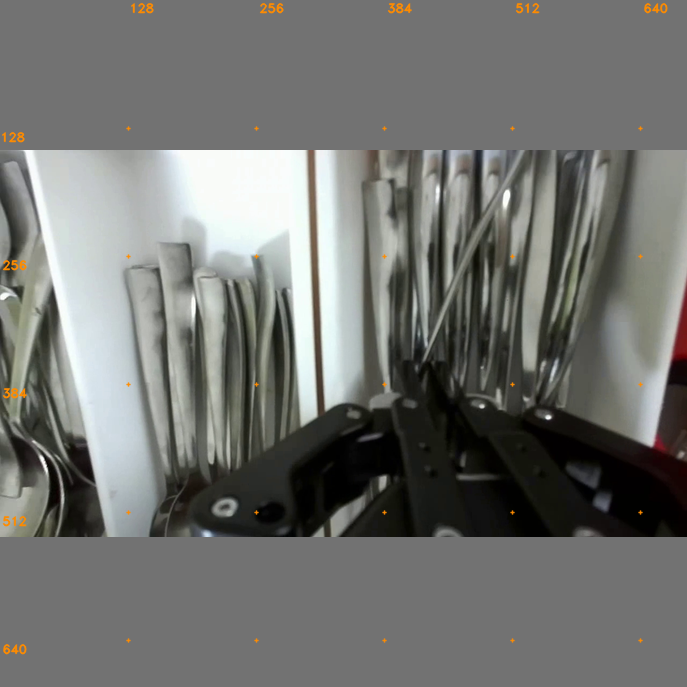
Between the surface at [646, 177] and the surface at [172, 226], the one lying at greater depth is the surface at [172, 226].
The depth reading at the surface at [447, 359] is 18.2cm.
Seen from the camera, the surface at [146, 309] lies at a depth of 21.6cm.
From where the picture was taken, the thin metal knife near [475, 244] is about 16.8cm away.
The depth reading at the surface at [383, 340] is 18.2cm.
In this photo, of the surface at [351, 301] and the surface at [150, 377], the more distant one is the surface at [150, 377].
